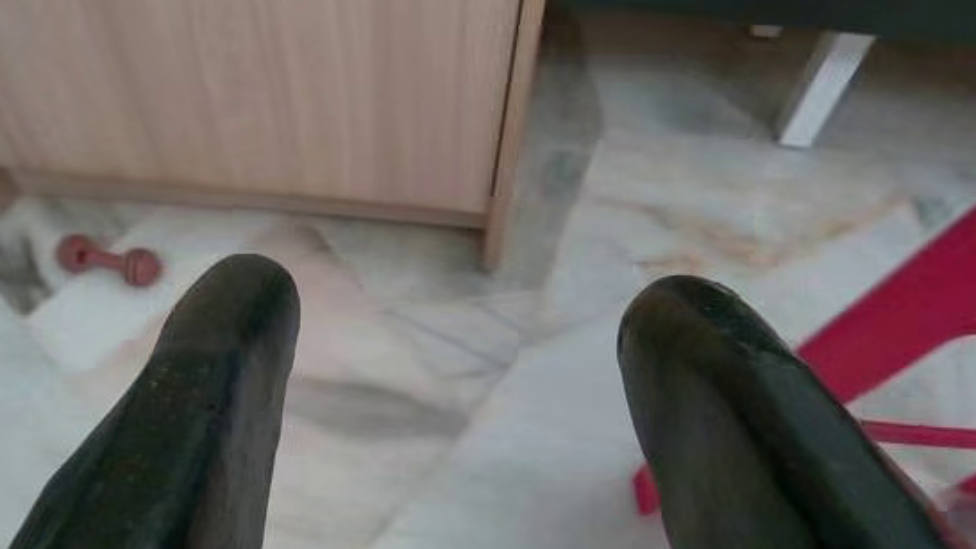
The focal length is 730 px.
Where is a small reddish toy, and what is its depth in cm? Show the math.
Location: (79, 254)
Edges: (58, 249), (159, 271)
Apparent size = √((159 − 58)² + (271 − 249)²) = 103 px
Actual size ≈ 11.8 cm
Distance = focal length × actual size / apparent size = 730 × 11.8 / 103 = 83.6 cm
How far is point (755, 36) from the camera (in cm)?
110.4
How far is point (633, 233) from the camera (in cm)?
85.5
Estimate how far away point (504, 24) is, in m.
0.572
